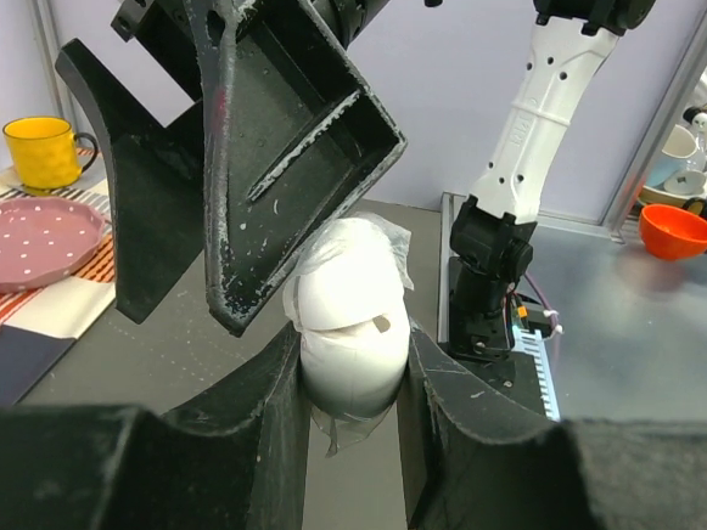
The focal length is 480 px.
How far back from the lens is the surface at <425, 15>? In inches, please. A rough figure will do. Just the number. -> 28
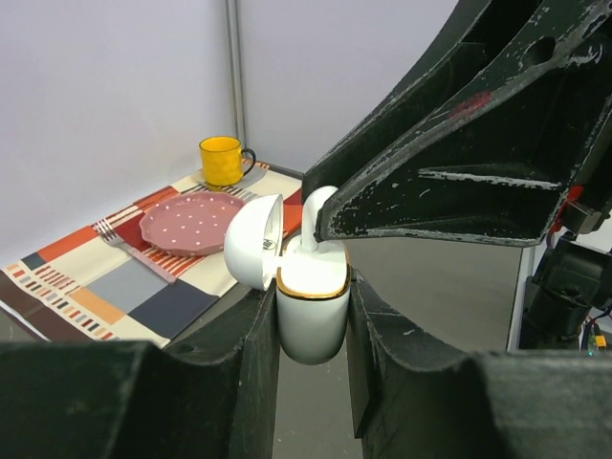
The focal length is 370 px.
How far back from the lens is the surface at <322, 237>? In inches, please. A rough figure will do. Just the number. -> 5
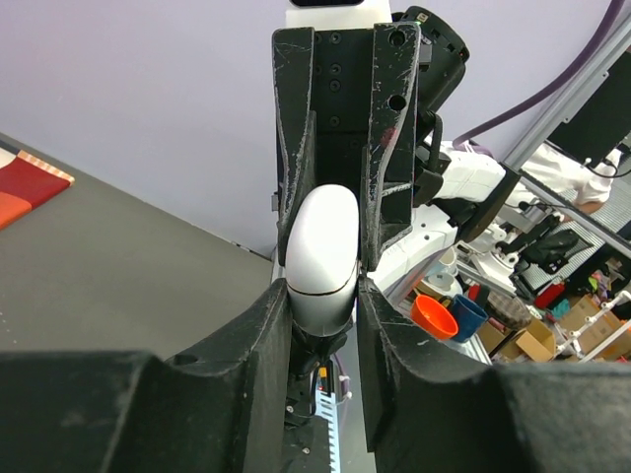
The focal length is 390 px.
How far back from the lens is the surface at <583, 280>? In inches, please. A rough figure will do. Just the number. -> 123
